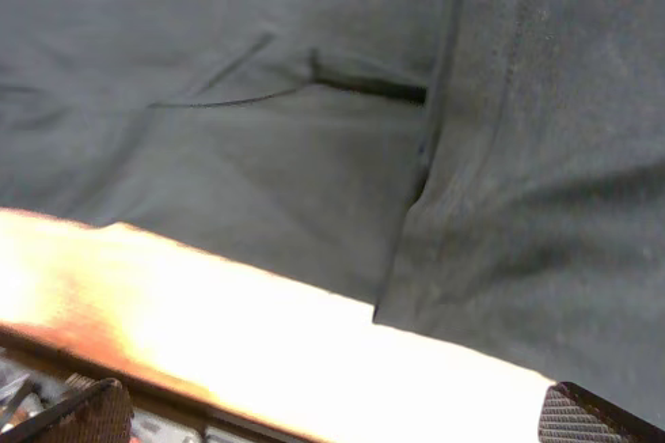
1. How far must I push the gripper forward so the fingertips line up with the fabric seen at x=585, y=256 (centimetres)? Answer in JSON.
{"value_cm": 9.8}
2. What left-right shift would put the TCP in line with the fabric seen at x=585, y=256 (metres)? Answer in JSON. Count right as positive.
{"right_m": 0.107}
